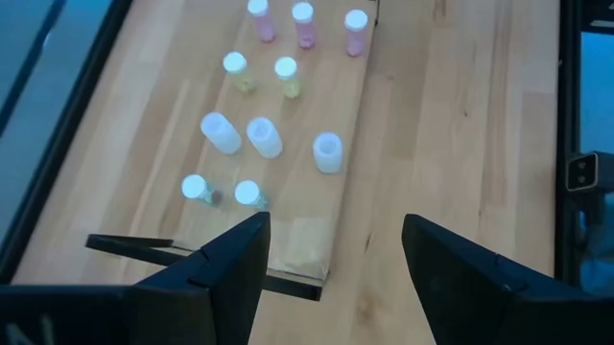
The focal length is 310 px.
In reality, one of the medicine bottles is 3.2 cm wide.
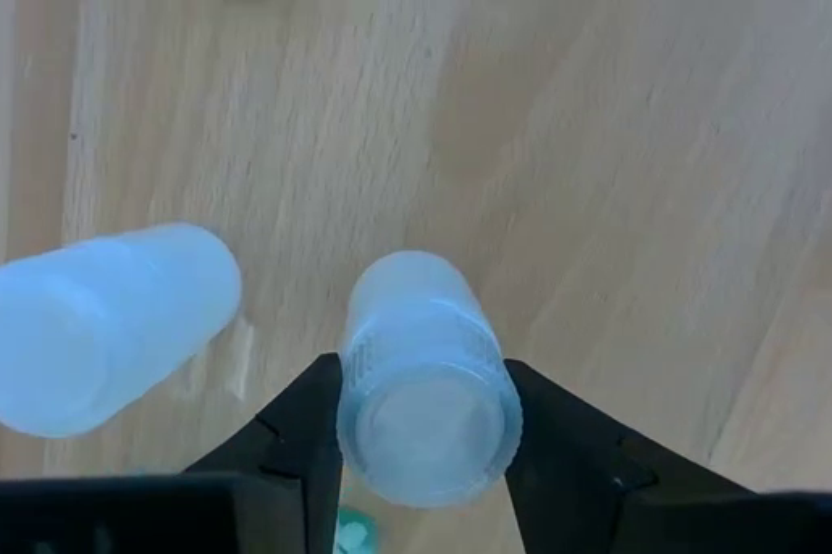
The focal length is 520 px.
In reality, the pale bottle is 2.8 cm wide.
